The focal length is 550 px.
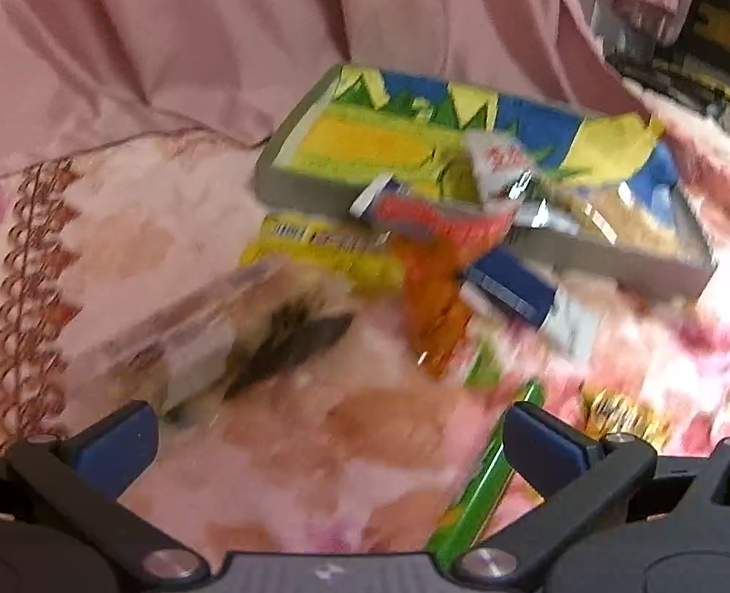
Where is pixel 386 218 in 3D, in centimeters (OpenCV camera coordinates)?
(1.1, -3.9, 26.8)

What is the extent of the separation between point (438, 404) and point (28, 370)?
21.3 centimetres

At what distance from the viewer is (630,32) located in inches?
33.23

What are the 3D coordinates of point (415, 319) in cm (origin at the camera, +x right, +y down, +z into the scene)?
(2.6, 1.2, 28.3)

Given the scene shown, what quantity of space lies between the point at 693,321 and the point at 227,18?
50.9cm

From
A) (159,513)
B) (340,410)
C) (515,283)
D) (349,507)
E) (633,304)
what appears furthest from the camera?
(633,304)

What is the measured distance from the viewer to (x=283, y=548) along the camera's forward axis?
20.1 cm

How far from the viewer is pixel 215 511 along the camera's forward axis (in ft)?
0.68

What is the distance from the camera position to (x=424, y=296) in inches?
10.94

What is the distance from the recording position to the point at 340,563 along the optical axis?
0.204ft

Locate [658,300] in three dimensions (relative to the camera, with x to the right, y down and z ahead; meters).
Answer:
(0.230, 0.005, 0.381)

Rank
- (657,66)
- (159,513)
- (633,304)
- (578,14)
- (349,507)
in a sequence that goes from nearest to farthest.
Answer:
(159,513) → (349,507) → (633,304) → (578,14) → (657,66)

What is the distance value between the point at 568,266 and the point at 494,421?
0.15 m

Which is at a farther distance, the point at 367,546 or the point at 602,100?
the point at 602,100

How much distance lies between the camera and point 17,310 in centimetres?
26.5

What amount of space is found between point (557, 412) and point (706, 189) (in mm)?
378

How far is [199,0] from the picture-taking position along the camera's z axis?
1.483ft

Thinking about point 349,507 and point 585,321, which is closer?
point 349,507

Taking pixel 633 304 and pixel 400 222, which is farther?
pixel 633 304

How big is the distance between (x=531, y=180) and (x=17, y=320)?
13.81 inches

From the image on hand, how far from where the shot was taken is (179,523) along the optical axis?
200 millimetres

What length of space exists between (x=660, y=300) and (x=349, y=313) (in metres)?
0.25

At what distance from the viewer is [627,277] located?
0.37 metres
